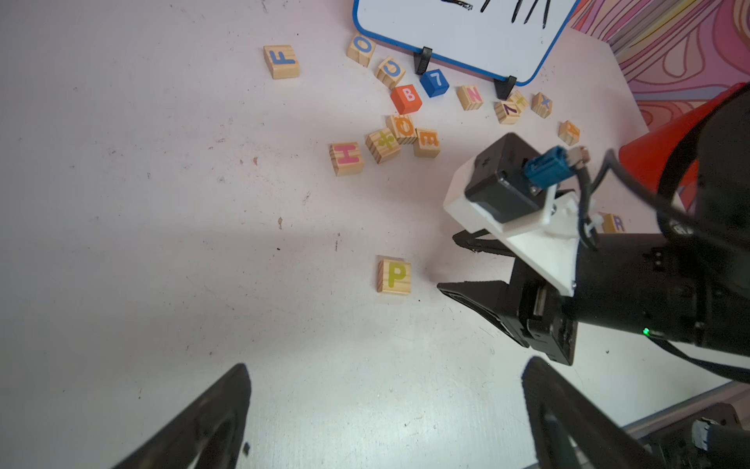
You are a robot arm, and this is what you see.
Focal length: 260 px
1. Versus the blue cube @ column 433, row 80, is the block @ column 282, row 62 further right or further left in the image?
left
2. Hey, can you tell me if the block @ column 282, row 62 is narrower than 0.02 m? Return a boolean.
False
